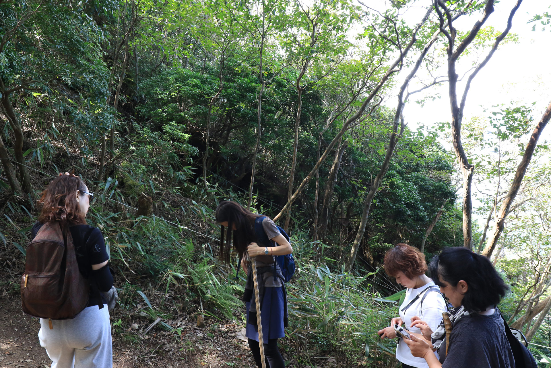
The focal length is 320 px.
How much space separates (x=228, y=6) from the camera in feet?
20.3

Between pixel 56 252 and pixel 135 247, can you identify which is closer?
pixel 56 252

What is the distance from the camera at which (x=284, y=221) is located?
911cm

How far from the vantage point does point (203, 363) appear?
131 inches

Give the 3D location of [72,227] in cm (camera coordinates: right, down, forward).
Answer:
(-111, 24, 173)

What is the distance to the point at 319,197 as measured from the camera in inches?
420

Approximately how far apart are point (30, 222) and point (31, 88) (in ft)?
6.11

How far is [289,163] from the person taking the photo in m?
10.2

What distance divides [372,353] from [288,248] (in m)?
1.81

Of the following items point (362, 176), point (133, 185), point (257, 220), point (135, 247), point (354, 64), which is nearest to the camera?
point (257, 220)

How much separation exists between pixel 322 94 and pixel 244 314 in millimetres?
7892

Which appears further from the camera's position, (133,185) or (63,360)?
(133,185)

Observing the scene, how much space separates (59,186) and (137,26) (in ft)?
18.8

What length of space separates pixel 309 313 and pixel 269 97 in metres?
6.86

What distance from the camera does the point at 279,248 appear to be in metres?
2.31

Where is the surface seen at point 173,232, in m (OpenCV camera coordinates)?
(-1.75, 0.83, 5.46)

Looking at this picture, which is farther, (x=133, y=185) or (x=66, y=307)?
(x=133, y=185)

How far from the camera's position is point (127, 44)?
18.6 feet

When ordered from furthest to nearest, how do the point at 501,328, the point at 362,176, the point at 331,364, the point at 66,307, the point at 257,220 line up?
the point at 362,176
the point at 331,364
the point at 257,220
the point at 66,307
the point at 501,328

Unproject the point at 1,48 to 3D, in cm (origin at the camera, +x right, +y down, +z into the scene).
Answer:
(-290, -143, 337)

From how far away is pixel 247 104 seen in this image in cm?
891

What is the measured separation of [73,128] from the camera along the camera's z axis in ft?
19.1

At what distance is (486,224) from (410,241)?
103 inches
